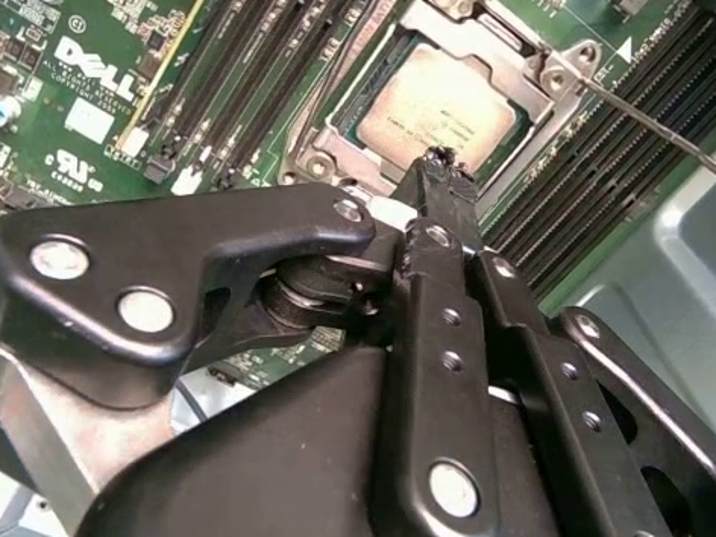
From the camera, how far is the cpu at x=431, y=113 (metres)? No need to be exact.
0.19
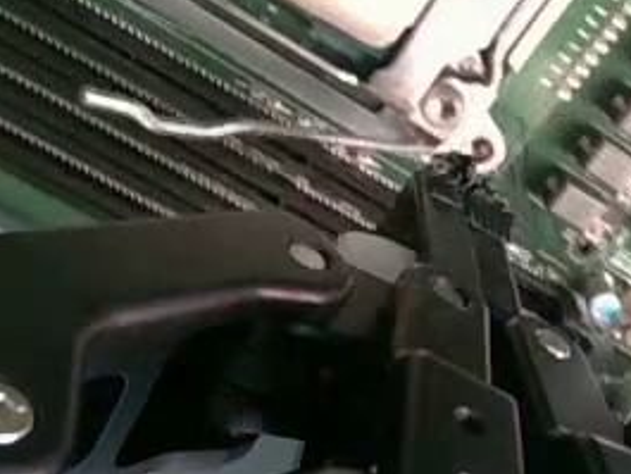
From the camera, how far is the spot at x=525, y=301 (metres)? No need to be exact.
0.20
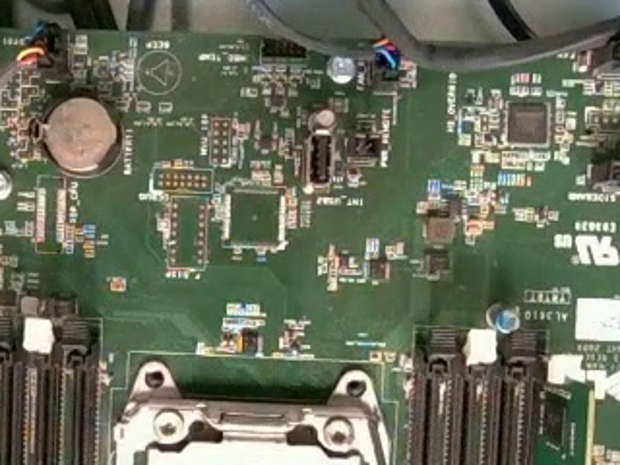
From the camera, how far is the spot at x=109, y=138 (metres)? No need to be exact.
0.20
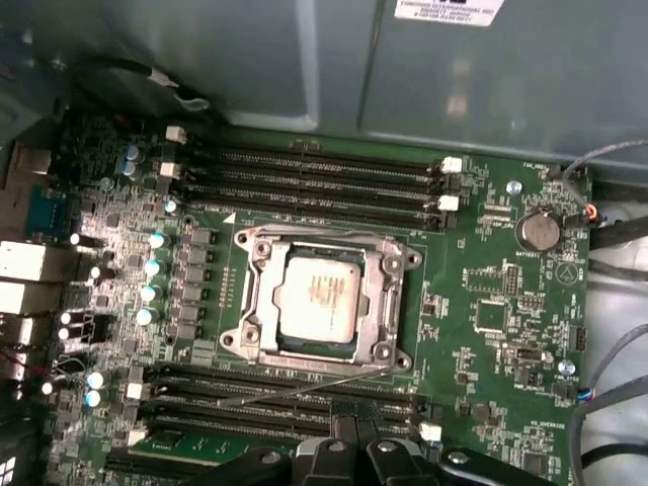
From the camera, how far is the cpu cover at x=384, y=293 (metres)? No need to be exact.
0.21
